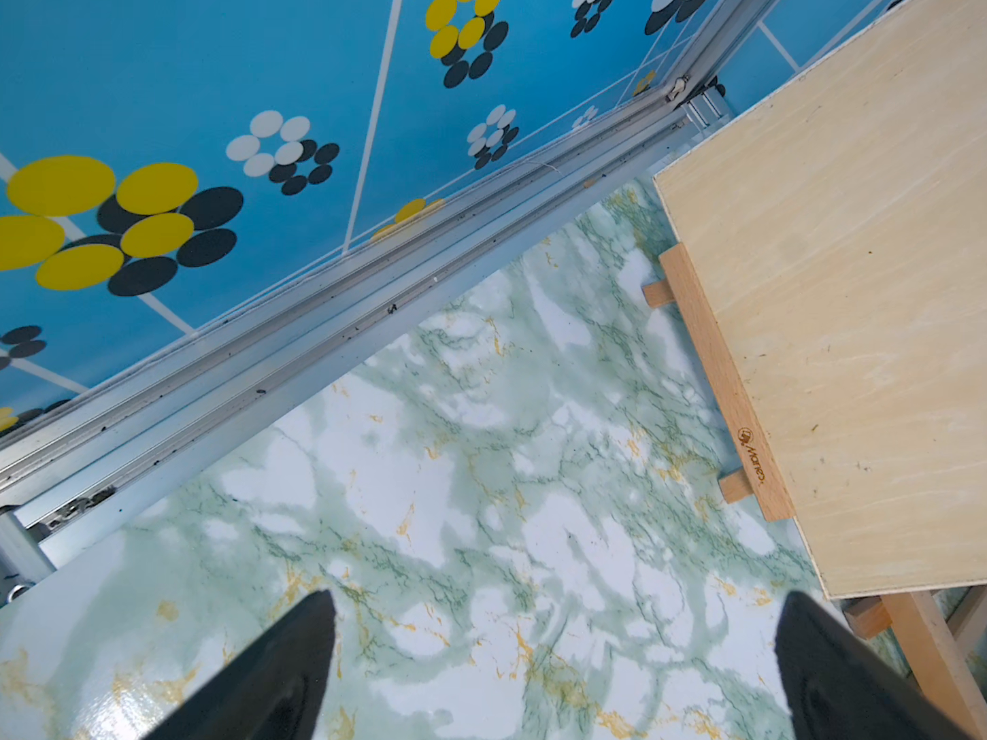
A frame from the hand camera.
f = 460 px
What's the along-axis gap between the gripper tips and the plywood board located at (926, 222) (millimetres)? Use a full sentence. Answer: The forward offset of the plywood board located at (926, 222) from the gripper's fingertips along the tool axis is 199 millimetres.
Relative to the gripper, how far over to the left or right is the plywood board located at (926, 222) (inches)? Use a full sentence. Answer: The lateral move that lines the hand up with the plywood board located at (926, 222) is 8.4 inches to the right.
